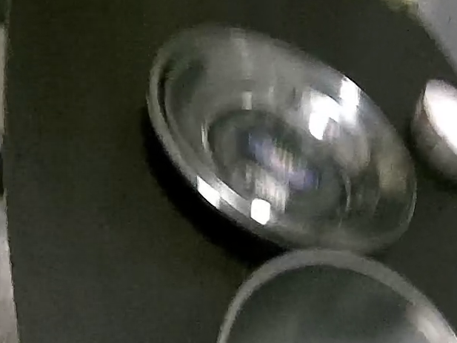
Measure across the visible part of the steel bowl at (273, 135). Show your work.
True size ≈ 16.0 cm
Edge pixels: (151, 76), (411, 212)
Apparent size = sqrt((411 - 151)^2 + (212 - 76)^2) = 293 px
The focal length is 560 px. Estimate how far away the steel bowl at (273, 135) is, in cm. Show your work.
Depth = focal length * true size / apparent size = 560 * 16.0 / 293 = 30.6 cm
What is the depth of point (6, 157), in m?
0.23
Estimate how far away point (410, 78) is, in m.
0.51
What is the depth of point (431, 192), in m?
0.40
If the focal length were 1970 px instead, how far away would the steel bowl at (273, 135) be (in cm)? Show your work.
Depth = focal length * true size / apparent size = 1970 * 16.0 / 293 = 107.6 cm
